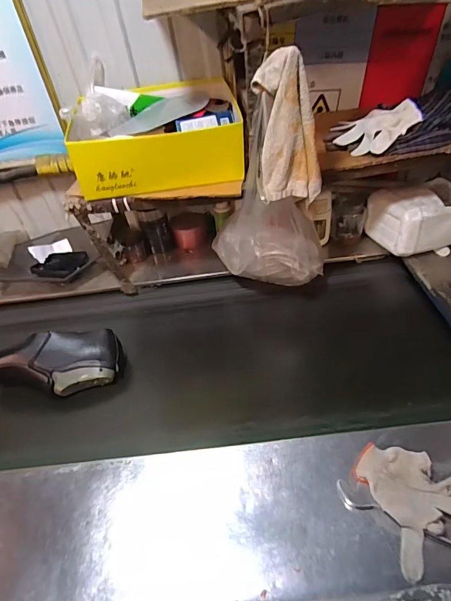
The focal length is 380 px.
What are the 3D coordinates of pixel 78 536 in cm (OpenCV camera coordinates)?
(-20.9, 33.5, 54.4)

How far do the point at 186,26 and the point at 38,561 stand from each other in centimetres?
100.8

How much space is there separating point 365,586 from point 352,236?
2.578ft

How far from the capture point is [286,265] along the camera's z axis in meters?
0.810

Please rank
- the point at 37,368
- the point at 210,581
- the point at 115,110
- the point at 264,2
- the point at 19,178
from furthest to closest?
the point at 19,178, the point at 115,110, the point at 37,368, the point at 264,2, the point at 210,581

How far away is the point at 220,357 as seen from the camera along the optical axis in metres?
0.870

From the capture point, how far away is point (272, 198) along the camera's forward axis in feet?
2.295

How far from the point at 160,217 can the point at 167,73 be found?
347 mm

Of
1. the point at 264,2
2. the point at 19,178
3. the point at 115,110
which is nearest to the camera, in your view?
the point at 264,2

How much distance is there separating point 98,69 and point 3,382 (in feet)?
2.352

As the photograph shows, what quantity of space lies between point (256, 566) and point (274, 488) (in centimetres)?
10.4

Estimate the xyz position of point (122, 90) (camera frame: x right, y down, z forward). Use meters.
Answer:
(-0.240, -0.490, 0.892)

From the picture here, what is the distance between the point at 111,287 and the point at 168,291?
164mm

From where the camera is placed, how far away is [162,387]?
2.779 feet

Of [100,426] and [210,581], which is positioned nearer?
[210,581]

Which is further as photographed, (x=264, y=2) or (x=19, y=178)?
(x=19, y=178)

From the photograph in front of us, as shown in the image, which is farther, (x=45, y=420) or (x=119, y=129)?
(x=119, y=129)

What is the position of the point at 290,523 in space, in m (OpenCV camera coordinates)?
(0.091, 0.316, 0.542)

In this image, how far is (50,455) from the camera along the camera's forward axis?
76.0cm

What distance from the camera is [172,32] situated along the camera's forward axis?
2.709 ft

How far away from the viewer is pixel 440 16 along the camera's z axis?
82.5 centimetres

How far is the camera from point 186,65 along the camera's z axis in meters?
0.869

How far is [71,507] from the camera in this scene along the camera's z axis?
1.884 ft
